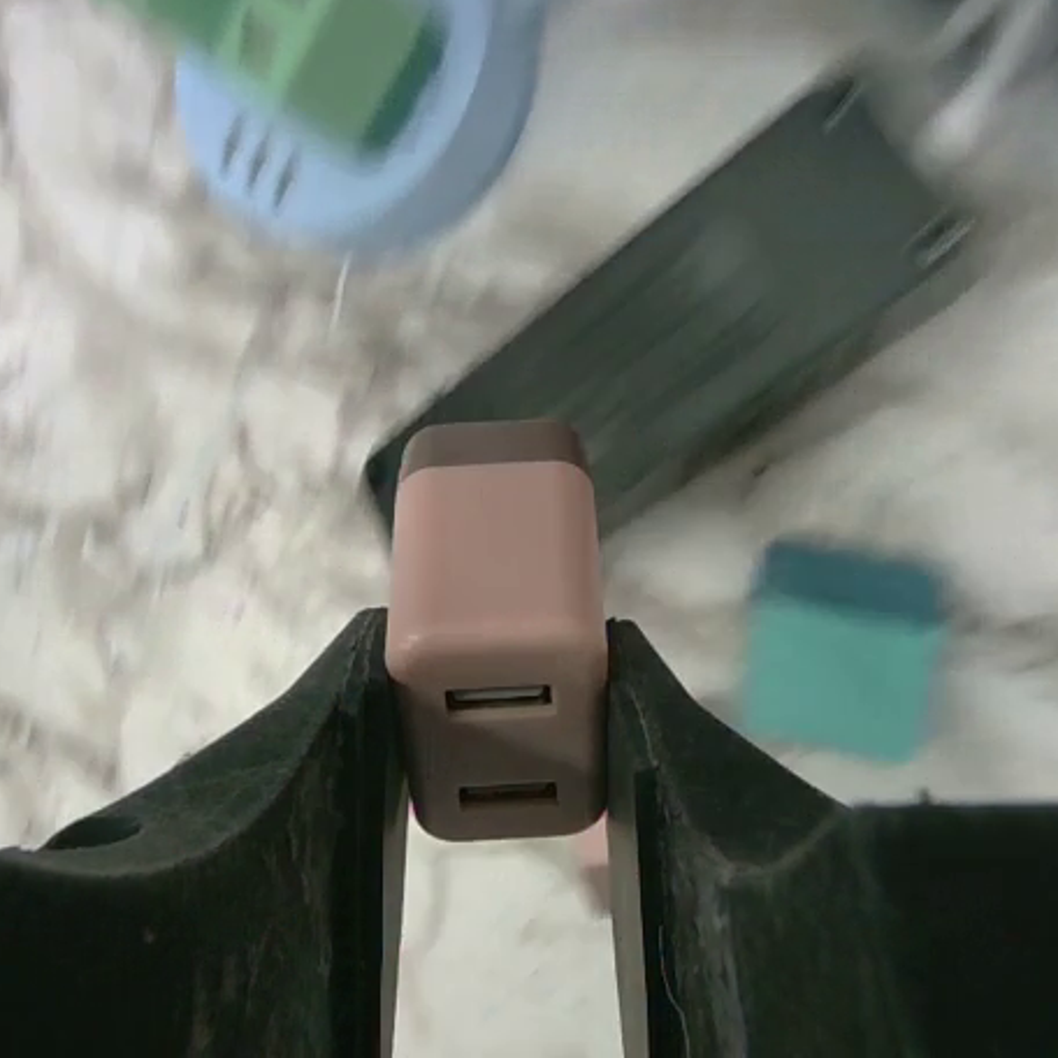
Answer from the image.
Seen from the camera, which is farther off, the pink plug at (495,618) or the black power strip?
The farther one is the black power strip.

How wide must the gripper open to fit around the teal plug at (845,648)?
Roughly 4.2 centimeters.

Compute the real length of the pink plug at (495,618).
I'd say 5.7 centimeters.

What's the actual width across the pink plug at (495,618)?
My estimate is 2.6 centimeters.

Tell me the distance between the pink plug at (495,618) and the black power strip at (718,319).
That's roughly 12.9 centimeters.

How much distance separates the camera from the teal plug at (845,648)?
Looks like 22.6 centimeters.

